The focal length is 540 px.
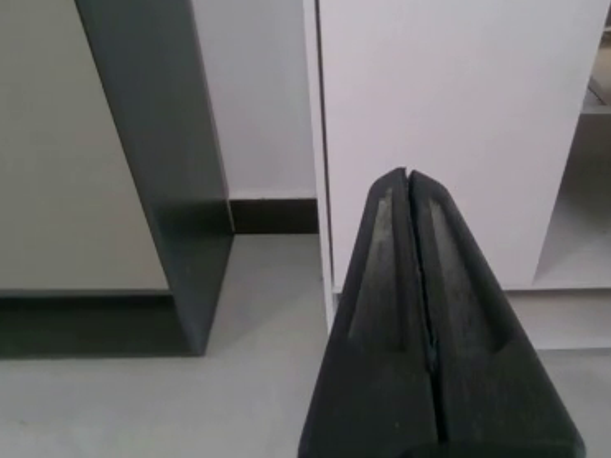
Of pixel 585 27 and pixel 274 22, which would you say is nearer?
pixel 585 27

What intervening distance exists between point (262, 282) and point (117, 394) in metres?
0.245

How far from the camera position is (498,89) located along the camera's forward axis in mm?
474

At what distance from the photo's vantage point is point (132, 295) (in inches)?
26.70

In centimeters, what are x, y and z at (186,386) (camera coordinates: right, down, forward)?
(-15.1, 20.1, 73.5)

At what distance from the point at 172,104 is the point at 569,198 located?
20.93 inches

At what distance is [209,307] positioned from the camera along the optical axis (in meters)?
0.795

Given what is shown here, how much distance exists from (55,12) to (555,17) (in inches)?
15.98

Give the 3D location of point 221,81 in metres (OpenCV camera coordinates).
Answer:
(-0.116, -0.206, 0.777)

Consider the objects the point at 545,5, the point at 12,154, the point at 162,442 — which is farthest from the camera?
the point at 162,442

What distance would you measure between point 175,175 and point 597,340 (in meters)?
0.580

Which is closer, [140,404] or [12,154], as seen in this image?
[12,154]

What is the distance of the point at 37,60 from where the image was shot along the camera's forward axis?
48.9 cm

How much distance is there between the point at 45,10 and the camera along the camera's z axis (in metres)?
0.459

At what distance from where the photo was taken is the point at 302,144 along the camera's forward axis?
0.831 metres

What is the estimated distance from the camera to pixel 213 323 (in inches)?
31.77

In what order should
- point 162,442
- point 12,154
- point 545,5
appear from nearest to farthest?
1. point 545,5
2. point 12,154
3. point 162,442

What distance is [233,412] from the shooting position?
704 mm

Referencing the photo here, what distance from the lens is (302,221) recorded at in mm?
920

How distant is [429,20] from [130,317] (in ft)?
1.690

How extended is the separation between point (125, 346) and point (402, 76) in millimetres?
512

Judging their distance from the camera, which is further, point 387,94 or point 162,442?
point 162,442

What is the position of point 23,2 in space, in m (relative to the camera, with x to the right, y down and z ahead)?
(-0.223, -0.181, 0.457)
